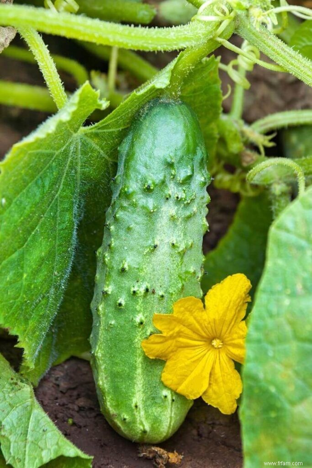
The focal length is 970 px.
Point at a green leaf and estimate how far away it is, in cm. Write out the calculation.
Pixel: (92, 229)
Edge pixels: (36, 381), (174, 61)
Span in pixels = √((174 − 36)² + (381 − 61)²) = 348 px
True span ≈ 12.4 cm
Depth = focal length × true span / span in pixels = 970 × 12.4 / 348 = 34.6 cm
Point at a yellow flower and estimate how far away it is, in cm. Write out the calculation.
Pixel: (205, 343)
Edge pixels: (191, 398), (229, 276)
Span in pixels = √((229 − 191)² + (398 − 276)²) = 128 px
True span ≈ 4.2 cm
Depth = focal length × true span / span in pixels = 970 × 4.2 / 128 = 31.8 cm
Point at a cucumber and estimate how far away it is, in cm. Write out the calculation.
Pixel: (149, 266)
Edge pixels: (125, 437), (168, 102)
Span in pixels = √((168 − 125)² + (437 − 102)²) = 338 px
True span ≈ 11.0 cm
Depth = focal length × true span / span in pixels = 970 × 11.0 / 338 = 31.6 cm
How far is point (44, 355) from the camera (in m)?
0.347
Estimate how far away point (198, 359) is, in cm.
31.9
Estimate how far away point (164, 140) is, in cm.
31.6
